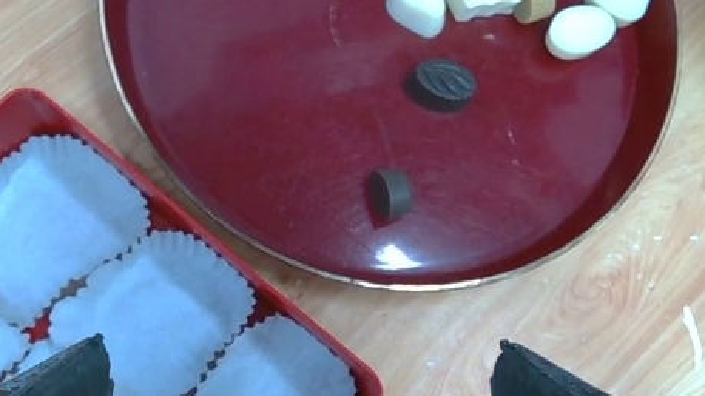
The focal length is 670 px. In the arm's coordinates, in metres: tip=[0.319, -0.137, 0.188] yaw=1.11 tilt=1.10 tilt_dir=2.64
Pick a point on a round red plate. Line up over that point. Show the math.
Round red plate: pixel (264, 57)
Spot straight below the gripper: (272, 387)
Gap right in the picture ≈ -0.007 m
Gap up in the picture ≈ 0.170 m
Picture right, in the arm's axes = (cos(yaw), sin(yaw)) = (cos(1.11), sin(1.11)) = (0.445, 0.896)
Picture up, in the arm's axes = (-sin(yaw), cos(yaw)) = (-0.896, 0.445)
Move = gap right × picture right + gap up × picture up = -0.007 × (0.445, 0.896) + 0.170 × (-0.896, 0.445) = (-0.155, 0.069) m
Goal = tip + move = (0.319, -0.137) + (-0.155, 0.069) = (0.164, -0.068) m
Distance to move = √((-0.155)² + 0.069²) = 0.170 m
Already lined up (within 0.02 m)? 0.170 ≥ 0.02, so no
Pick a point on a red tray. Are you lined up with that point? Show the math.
Red tray: pixel (23, 116)
Spot straight below the gripper: (272, 387)
Gap right in the picture ≈ -0.112 m
Gap up in the picture ≈ 0.114 m
Picture right, in the arm's axes = (cos(yaw), sin(yaw)) = (cos(1.11), sin(1.11)) = (0.445, 0.896)
Picture up, in the arm's axes = (-sin(yaw), cos(yaw)) = (-0.896, 0.445)
Move = gap right × picture right + gap up × picture up = -0.112 × (0.445, 0.896) + 0.114 × (-0.896, 0.445) = (-0.152, -0.050) m
Goal = tip + move = (0.319, -0.137) + (-0.152, -0.050) = (0.167, -0.187) m
Distance to move = √((-0.152)² + (-0.050)²) = 0.160 m
Lined up (within 0.02 m)? 0.160 ≥ 0.02, so no
